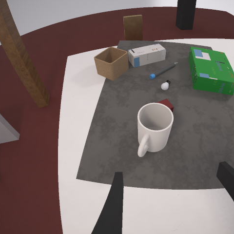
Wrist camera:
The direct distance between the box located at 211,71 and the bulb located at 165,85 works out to 16.3 cm.
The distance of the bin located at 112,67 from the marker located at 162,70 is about 16.9 cm.
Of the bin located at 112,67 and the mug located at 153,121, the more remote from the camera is the bin.
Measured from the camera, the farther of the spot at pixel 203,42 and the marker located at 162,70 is the spot at pixel 203,42.
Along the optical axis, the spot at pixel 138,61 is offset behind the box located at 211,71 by 11.5 cm.
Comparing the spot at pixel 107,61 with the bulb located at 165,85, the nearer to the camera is the bulb located at 165,85.
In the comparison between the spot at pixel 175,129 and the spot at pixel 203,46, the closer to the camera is the spot at pixel 175,129.
